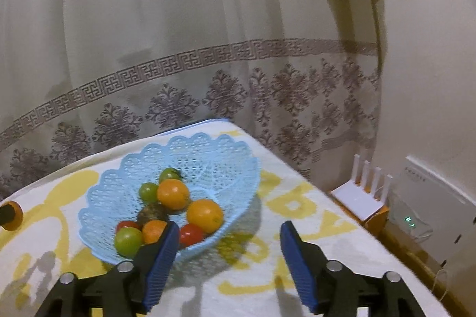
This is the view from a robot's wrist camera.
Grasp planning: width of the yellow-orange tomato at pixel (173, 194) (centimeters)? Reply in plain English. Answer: It measures about 4.0 cm.
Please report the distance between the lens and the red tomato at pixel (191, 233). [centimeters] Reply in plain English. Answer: The camera is 18.3 cm from the red tomato at pixel (191, 233).
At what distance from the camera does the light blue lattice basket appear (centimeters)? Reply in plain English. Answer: Depth: 28.1 cm.
